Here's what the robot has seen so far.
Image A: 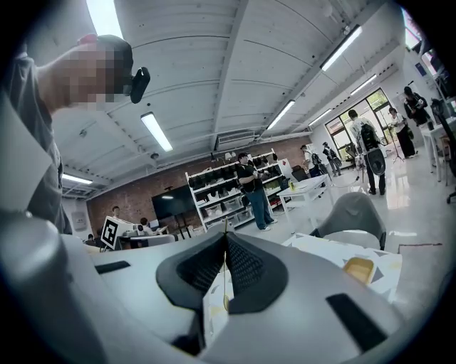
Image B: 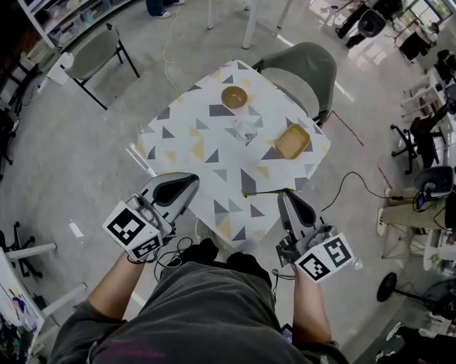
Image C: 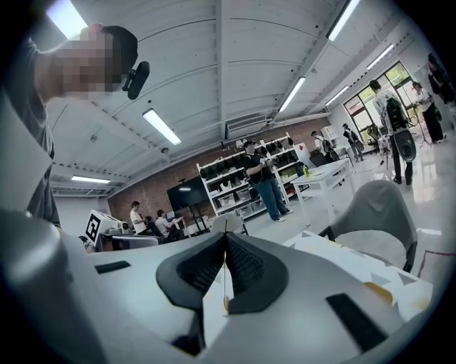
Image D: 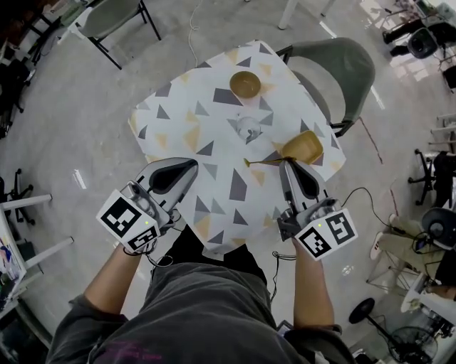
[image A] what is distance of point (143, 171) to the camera approximately 3.09 m
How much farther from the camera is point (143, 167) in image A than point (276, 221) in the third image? 0.96 m
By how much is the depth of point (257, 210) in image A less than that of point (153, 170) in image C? 1.09 m
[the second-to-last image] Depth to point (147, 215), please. approximately 3.32 m
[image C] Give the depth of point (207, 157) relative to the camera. approximately 3.58 m
